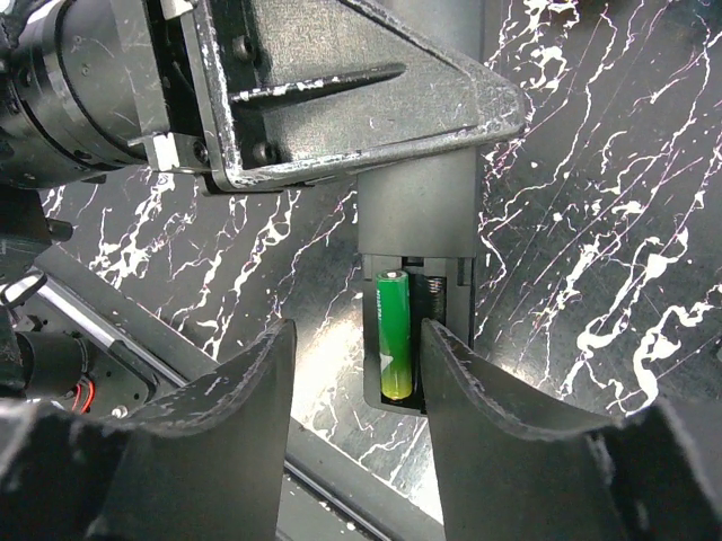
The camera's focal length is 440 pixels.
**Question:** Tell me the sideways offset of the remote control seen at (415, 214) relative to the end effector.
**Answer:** right 17 millimetres

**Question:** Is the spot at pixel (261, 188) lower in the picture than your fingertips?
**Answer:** no

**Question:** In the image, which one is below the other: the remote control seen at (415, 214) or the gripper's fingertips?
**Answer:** the gripper's fingertips

